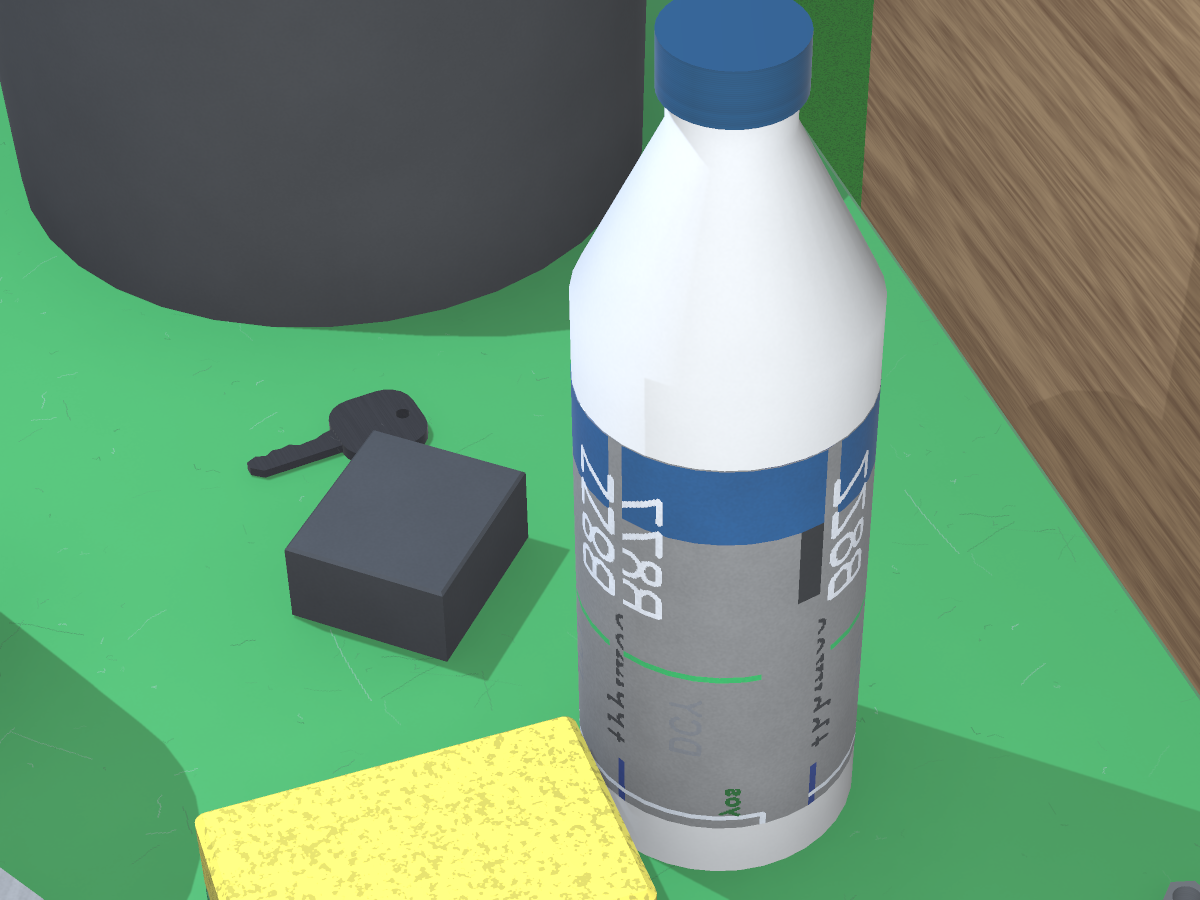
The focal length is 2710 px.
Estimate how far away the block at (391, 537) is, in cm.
69.8
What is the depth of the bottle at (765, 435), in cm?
56.2
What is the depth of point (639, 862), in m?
0.588
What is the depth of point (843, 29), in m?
2.584
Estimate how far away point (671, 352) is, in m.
0.528
